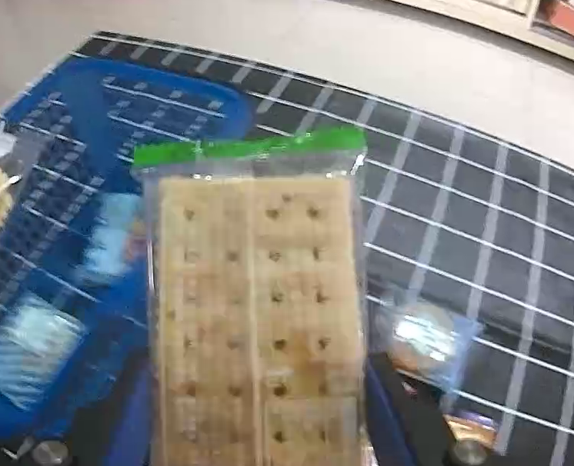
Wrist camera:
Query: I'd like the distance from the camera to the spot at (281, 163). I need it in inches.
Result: Around 5 in.
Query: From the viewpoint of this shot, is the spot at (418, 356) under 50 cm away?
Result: Yes.
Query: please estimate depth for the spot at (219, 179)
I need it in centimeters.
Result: Around 13 cm.
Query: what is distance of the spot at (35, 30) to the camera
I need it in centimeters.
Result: Around 151 cm.
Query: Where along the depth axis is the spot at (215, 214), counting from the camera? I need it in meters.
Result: Around 0.12 m.
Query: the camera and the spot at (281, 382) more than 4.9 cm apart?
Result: Yes.
